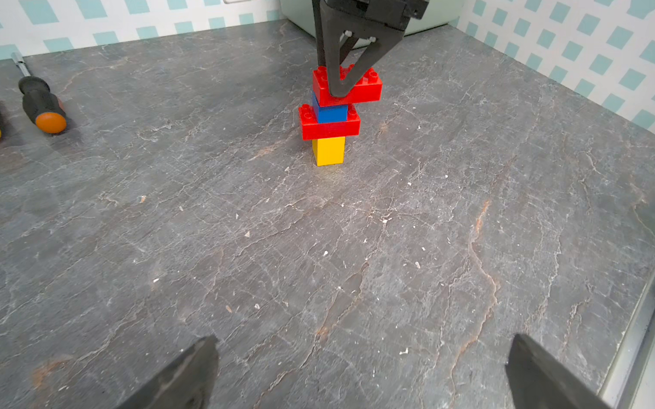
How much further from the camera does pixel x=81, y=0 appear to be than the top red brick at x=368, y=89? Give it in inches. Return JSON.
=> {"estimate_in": 7.3}
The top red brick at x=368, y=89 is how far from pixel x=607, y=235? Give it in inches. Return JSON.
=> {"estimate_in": 12.2}
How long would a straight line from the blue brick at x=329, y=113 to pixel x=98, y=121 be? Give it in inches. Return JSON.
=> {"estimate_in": 11.4}
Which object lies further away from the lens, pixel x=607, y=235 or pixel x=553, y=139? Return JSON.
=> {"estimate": "pixel x=553, y=139"}
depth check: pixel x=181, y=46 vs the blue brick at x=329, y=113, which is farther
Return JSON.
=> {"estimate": "pixel x=181, y=46"}
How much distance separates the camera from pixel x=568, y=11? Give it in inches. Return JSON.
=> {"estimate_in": 19.6}
